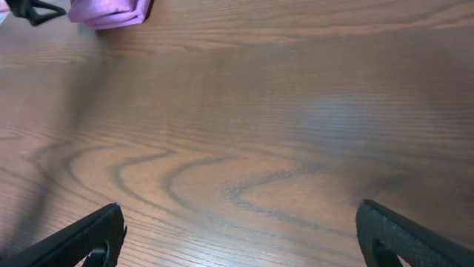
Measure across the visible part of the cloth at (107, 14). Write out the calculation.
True span: about 16.6 cm
Endpoints: (68, 14), (146, 14)
Span in pixels = 146 - 68 = 78 px
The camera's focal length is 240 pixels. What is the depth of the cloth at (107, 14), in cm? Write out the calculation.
Depth = focal length * true span / span in pixels = 240 * 16.6 / 78 = 51.1 cm
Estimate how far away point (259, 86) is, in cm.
33.1
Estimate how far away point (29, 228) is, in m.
0.370
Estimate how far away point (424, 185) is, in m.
0.224
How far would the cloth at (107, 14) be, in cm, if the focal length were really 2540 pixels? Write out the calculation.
Depth = focal length * true span / span in pixels = 2540 * 16.6 / 78 = 540.6 cm
